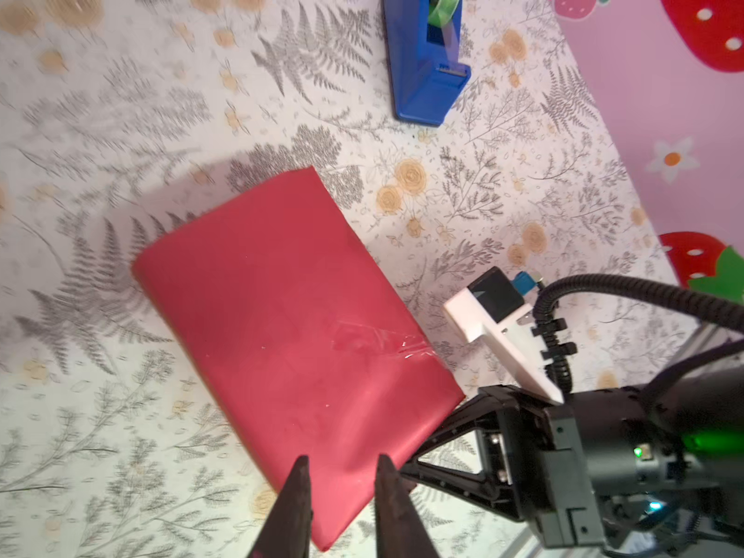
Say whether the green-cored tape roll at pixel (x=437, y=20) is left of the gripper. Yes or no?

no

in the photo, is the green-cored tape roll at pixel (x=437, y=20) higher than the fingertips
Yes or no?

yes

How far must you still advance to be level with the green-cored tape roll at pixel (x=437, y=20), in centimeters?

33.2 cm

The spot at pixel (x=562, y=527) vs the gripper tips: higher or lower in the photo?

lower

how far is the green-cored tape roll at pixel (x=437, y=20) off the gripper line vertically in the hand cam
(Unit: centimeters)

17.6 cm up

